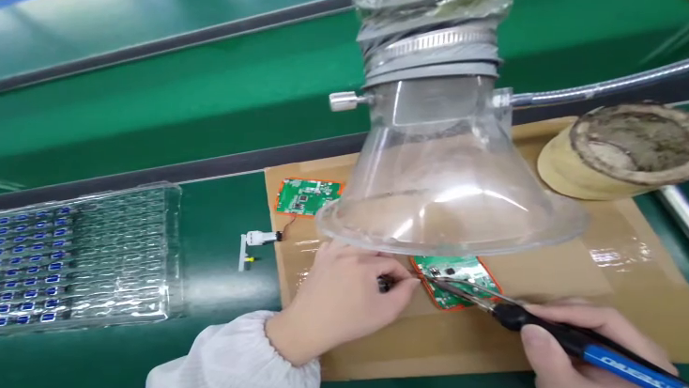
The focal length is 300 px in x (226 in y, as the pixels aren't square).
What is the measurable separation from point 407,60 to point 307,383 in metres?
0.297

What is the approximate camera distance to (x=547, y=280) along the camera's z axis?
11.92 inches

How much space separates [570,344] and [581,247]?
14.8 cm

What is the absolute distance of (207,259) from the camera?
1.141ft

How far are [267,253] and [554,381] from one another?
0.276 m

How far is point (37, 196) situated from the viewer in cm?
42.4

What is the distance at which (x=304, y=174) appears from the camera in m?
0.362

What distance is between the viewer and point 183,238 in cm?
36.6

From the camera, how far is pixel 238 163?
39.8 centimetres

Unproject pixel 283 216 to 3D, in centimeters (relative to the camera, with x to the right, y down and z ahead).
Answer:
(-7.3, 3.6, 34.2)

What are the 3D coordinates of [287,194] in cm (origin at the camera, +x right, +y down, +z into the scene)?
(-6.8, 0.1, 34.9)

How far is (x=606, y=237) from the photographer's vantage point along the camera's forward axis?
1.035 feet

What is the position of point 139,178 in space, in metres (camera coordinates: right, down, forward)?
(-0.295, -0.030, 0.399)

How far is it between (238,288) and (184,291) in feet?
0.235

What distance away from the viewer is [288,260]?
0.325 meters

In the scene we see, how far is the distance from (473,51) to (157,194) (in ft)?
1.274

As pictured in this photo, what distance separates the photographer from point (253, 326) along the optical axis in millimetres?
240
